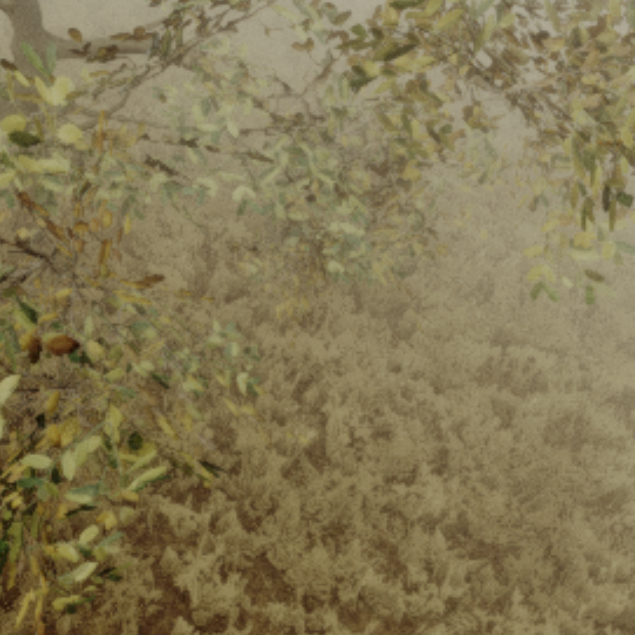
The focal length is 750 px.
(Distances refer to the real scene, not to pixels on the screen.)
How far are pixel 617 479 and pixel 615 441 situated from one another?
66cm

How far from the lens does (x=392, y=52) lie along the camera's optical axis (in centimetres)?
369

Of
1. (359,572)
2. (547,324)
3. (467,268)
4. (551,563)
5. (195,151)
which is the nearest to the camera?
(195,151)

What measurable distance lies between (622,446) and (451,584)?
9.85 feet

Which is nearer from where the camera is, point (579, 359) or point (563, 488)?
point (563, 488)

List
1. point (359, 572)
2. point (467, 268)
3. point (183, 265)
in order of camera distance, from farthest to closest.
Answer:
point (467, 268), point (183, 265), point (359, 572)

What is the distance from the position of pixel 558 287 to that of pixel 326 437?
502 centimetres

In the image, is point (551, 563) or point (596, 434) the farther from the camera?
point (596, 434)

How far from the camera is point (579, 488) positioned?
8.52 meters

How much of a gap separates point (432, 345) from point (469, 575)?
2.42 metres

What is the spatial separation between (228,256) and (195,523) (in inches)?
159

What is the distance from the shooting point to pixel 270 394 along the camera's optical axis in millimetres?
7932

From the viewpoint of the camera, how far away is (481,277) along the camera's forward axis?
10769 mm

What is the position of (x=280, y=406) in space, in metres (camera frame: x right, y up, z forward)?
(-0.44, -0.87, 8.06)

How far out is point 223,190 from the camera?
10.1 meters

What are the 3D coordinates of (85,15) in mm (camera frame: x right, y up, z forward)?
(-4301, 5610, 12848)

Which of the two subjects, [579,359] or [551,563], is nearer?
[551,563]

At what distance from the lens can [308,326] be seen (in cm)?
903

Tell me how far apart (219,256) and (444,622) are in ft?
16.0

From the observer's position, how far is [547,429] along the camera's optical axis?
9.25 metres

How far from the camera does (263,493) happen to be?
289 inches

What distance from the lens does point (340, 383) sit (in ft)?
26.3

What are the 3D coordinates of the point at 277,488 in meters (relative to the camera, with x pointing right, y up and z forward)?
(-0.42, -1.53, 7.27)
